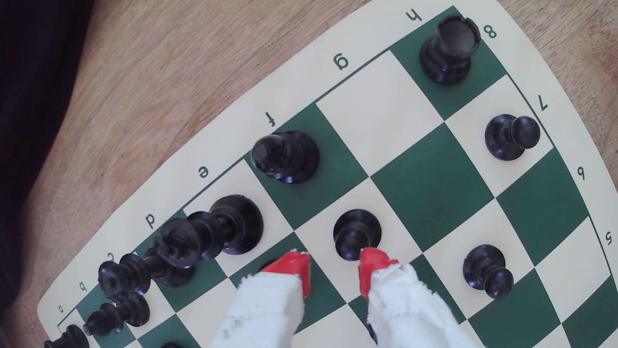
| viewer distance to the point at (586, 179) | 14 centimeters |
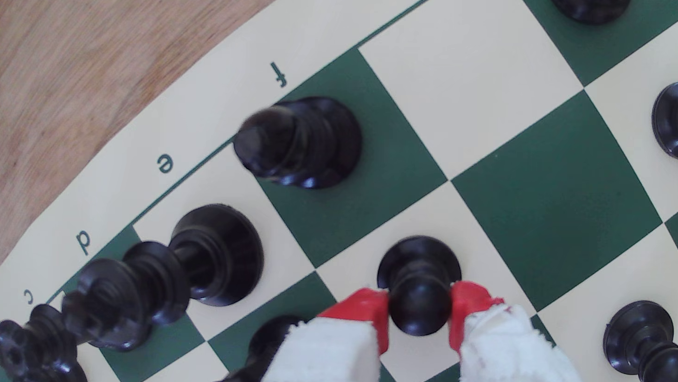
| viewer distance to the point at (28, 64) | 15 centimeters |
